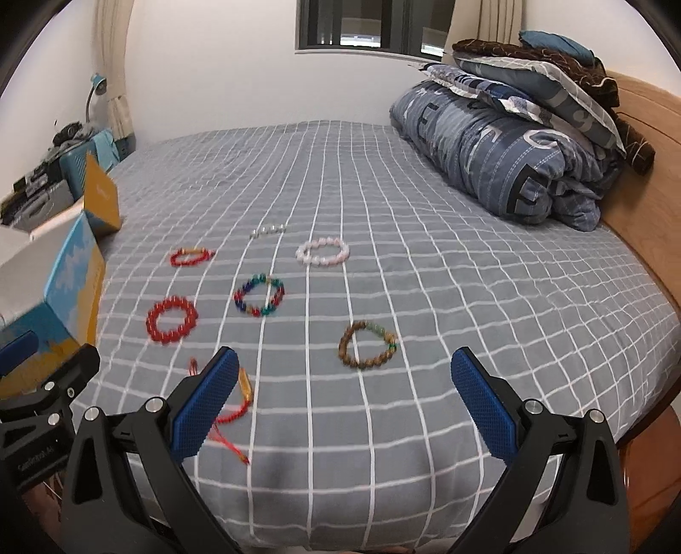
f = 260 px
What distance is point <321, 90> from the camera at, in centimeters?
98.9 centimeters.
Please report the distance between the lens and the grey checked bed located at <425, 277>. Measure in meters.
About 0.349 meters from the camera.
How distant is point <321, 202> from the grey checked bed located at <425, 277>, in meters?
Just about 0.307 meters.
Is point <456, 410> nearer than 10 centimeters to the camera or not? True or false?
false
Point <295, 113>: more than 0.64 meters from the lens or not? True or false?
true
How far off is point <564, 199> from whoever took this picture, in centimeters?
Roughly 49.5 centimeters.
